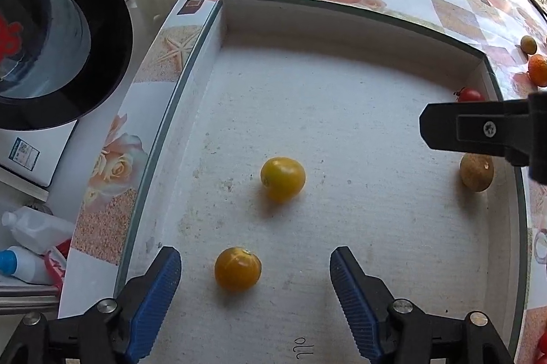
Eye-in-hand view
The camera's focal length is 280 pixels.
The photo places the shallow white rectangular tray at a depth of 17 centimeters.
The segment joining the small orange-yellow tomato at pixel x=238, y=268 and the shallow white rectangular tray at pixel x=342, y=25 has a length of 17 centimeters.
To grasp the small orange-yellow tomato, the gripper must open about 2 centimeters.
